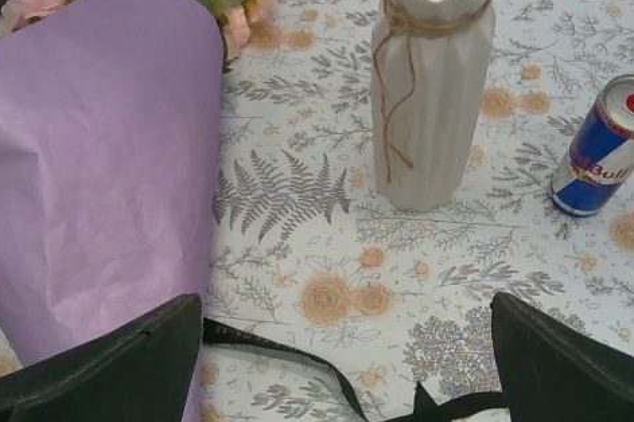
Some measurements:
To centre the paper at [81, 122] in the photo, should the camera be panned right or left?
Answer:
Left.
Mirror this picture across its vertical midline: is the can at [631, 113] now right or left of centre?
Answer:
Left.
If you stood in front of the camera, facing it, which way, right or left, would you turn your head to look straight at the paper at [81, 122]?
Answer:
Right.
